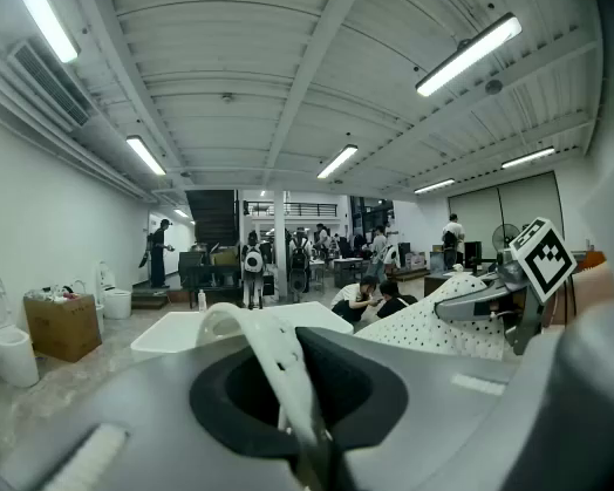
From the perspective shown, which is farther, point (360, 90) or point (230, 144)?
point (230, 144)

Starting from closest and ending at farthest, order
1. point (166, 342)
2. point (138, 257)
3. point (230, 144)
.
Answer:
point (166, 342), point (230, 144), point (138, 257)

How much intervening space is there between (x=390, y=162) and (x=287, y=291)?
4.066 meters

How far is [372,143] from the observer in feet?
9.860

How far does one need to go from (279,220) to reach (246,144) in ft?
6.748

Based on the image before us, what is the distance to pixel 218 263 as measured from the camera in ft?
12.383

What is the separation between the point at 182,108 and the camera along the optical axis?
5.270 feet

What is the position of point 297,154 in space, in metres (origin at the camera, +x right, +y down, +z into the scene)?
(-0.186, -1.838, 3.307)

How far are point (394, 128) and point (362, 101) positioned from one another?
0.920 meters

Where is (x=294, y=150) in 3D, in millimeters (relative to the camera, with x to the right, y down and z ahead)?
(-225, -1849, 3183)

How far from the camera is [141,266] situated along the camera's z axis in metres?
3.584

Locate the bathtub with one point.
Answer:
[185, 329]

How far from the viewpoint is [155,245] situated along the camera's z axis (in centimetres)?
356.8

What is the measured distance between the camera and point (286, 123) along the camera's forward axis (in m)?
2.102

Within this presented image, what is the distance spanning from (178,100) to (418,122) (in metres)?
3.448

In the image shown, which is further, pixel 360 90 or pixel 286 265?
pixel 286 265

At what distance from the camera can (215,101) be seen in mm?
1661

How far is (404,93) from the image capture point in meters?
1.690
